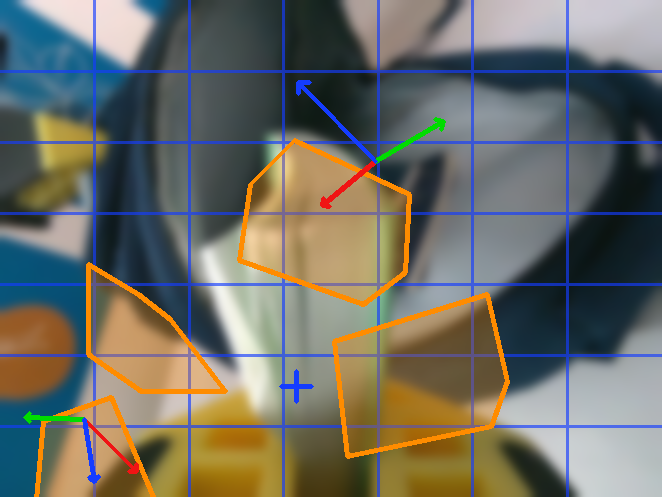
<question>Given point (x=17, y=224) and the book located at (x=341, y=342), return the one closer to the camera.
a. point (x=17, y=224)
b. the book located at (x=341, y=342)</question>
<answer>b</answer>
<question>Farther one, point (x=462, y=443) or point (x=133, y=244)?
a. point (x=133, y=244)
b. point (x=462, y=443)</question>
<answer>a</answer>
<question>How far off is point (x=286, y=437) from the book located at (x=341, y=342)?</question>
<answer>1.7 cm</answer>
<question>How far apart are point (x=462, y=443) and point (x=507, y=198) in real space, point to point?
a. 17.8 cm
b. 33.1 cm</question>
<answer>b</answer>
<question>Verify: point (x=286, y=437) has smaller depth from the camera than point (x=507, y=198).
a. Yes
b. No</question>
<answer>a</answer>
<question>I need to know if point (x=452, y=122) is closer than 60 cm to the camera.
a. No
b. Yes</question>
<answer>b</answer>
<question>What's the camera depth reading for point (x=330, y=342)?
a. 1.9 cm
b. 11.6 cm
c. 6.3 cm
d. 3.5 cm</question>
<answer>c</answer>
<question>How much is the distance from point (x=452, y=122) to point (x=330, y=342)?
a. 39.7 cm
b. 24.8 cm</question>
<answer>a</answer>
